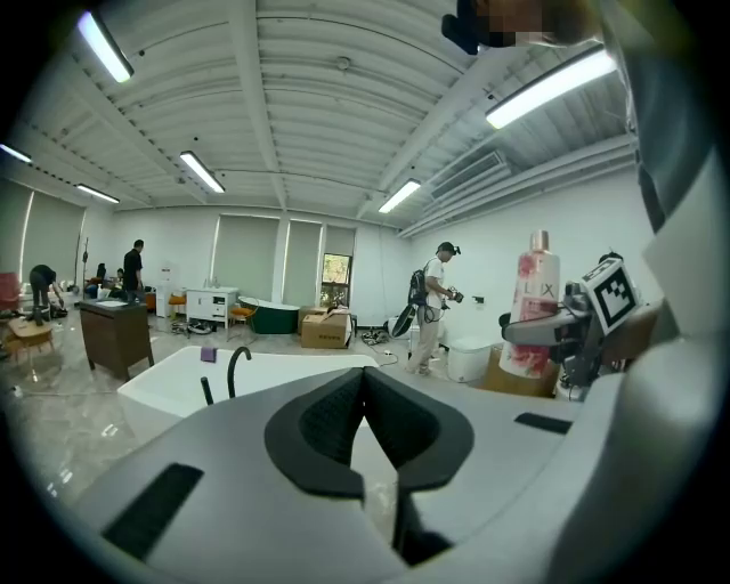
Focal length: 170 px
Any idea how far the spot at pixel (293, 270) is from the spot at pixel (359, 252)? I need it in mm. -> 1622 millimeters.
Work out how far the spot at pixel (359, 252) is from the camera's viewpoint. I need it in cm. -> 412.7 centimeters.
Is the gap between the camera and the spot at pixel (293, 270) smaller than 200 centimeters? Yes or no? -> No.
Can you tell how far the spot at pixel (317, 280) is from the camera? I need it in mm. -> 3918 millimeters.
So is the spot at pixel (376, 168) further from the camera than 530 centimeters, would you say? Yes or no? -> No.
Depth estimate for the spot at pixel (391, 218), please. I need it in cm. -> 393.1 centimeters.
